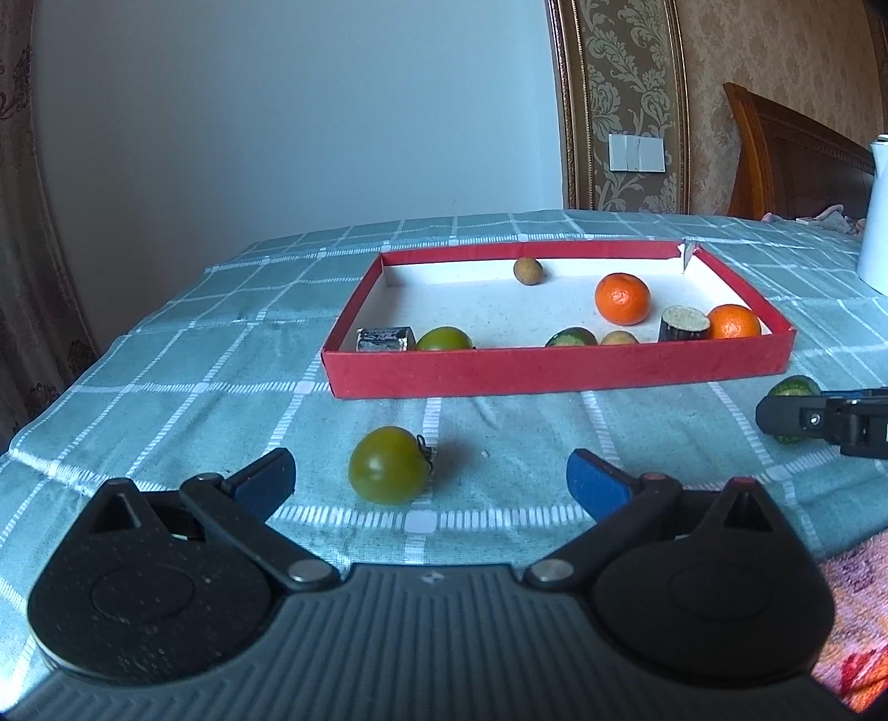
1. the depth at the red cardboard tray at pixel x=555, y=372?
roughly 22.1 cm
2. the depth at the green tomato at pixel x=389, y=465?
roughly 16.1 cm
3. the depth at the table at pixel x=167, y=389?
roughly 27.7 cm
